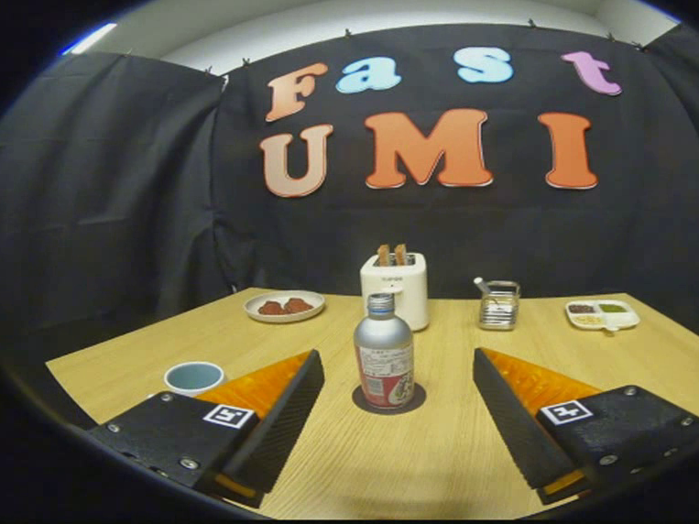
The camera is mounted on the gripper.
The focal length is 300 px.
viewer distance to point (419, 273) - 21.6 inches
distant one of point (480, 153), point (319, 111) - point (319, 111)
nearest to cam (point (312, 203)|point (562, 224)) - point (562, 224)
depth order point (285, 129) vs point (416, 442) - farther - point (285, 129)
